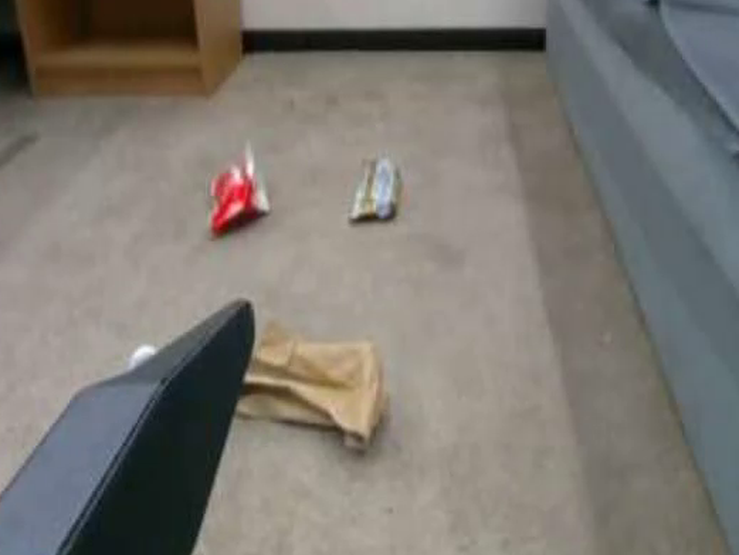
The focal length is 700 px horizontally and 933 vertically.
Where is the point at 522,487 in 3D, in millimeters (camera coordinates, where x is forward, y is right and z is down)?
(668, 148, 151)

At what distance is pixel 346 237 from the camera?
3.566ft

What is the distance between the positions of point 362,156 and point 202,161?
29.6 centimetres

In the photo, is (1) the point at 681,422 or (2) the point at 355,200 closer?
(1) the point at 681,422

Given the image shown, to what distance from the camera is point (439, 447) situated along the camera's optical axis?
720 millimetres

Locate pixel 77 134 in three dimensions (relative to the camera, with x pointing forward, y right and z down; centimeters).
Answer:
(149.5, -57.6, -21.8)

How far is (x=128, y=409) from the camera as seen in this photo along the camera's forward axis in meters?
0.09

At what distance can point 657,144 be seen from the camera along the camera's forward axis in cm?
69.0

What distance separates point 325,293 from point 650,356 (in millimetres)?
430

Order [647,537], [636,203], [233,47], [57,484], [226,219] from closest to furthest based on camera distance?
1. [57,484]
2. [647,537]
3. [636,203]
4. [226,219]
5. [233,47]

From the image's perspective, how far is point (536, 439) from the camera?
2.353 feet

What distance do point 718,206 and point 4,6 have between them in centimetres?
189.1

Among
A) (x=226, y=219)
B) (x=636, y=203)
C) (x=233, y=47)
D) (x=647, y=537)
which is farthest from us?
(x=233, y=47)

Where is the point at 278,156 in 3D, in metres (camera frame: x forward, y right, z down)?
(1.354, -0.165, -0.172)

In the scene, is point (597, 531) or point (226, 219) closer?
point (597, 531)

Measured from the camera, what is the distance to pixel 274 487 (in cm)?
70.1

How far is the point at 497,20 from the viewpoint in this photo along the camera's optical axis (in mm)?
1848

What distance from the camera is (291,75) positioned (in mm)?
1758

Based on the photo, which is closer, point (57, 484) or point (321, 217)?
point (57, 484)

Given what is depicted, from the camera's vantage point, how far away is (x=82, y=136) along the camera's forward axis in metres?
1.48

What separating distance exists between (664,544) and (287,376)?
15.37 inches

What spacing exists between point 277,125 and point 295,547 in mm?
953

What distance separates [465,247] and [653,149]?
14.62 inches
